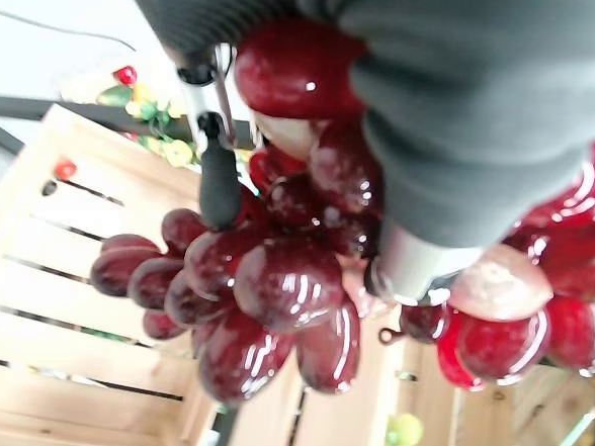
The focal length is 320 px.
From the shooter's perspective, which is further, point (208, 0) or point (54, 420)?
point (54, 420)

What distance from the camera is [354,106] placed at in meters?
0.07

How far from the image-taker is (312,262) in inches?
2.95

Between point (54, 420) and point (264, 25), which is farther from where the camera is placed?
point (54, 420)

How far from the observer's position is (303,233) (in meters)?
0.09

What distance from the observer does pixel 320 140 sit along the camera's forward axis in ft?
0.24

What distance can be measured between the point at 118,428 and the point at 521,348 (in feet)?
1.74

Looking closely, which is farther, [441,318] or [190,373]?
[190,373]

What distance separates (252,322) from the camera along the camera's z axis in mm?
86

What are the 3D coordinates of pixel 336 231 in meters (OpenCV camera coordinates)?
(0.010, 0.002, 0.083)

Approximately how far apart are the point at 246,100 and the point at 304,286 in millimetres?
45

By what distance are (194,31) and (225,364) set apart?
81 mm

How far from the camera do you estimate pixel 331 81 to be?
0.07 metres

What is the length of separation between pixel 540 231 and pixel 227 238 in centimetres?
8.7

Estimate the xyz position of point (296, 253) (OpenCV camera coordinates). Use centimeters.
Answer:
(0.0, 0.7, 7.5)

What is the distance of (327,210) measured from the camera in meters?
0.08

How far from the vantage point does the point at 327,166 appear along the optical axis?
0.236ft
